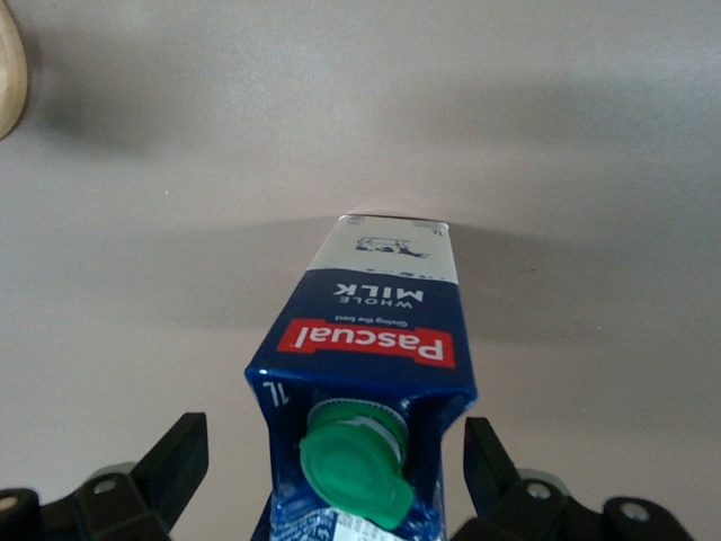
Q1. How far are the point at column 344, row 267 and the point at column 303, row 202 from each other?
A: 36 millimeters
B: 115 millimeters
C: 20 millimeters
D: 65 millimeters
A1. B

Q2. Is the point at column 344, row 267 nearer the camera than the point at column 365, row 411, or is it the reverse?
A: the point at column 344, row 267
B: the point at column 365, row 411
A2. B

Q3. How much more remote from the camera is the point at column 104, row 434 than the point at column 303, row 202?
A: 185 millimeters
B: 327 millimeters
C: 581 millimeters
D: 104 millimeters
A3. D

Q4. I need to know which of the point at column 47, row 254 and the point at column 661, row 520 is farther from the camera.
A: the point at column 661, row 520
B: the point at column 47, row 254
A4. B

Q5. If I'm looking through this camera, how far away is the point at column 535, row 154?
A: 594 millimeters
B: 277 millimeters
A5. B

